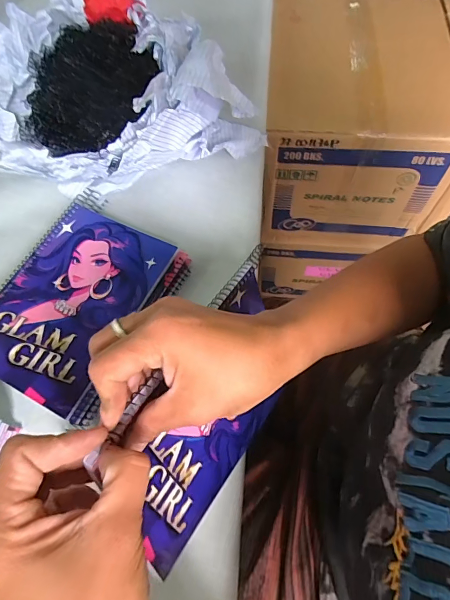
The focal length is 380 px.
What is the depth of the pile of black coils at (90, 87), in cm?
50.5
